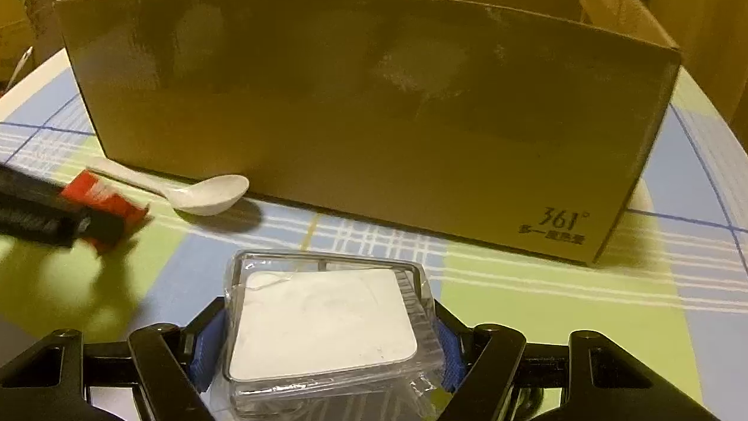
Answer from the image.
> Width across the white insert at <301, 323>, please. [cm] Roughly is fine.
~5 cm
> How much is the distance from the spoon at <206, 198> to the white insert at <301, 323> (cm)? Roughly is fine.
~15 cm
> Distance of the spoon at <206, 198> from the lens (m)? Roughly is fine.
~0.25 m
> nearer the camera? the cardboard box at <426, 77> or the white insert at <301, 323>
the white insert
